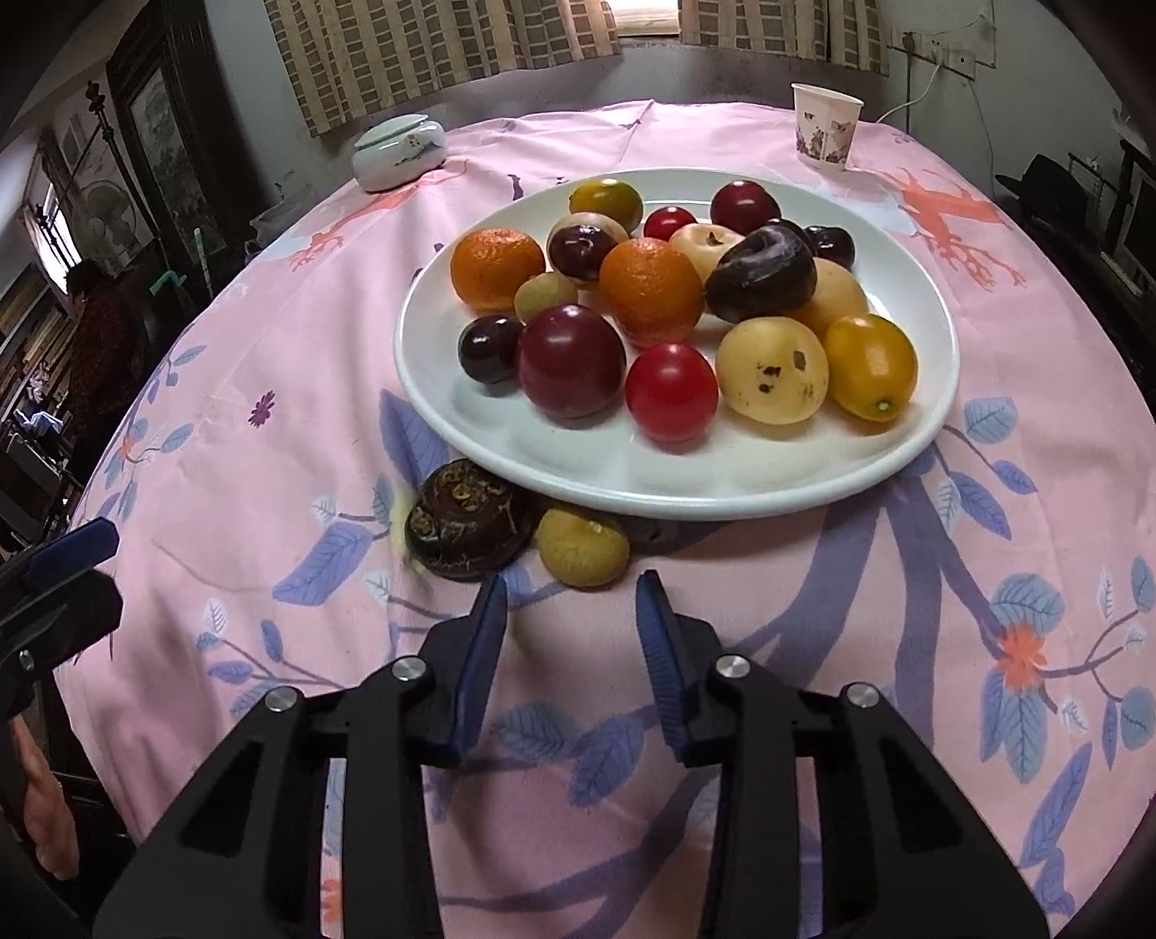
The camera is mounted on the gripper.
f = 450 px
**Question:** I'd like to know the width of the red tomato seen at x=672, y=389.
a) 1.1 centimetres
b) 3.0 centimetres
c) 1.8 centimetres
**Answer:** b) 3.0 centimetres

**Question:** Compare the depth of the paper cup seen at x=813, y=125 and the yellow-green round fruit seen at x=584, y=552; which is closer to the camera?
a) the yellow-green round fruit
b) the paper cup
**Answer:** a) the yellow-green round fruit

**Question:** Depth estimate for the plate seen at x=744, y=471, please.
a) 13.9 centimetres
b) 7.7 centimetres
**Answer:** a) 13.9 centimetres

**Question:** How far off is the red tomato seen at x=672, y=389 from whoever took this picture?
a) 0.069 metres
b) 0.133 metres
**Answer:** b) 0.133 metres

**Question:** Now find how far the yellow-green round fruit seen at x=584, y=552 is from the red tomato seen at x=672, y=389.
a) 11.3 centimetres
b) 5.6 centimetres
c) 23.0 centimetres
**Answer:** b) 5.6 centimetres

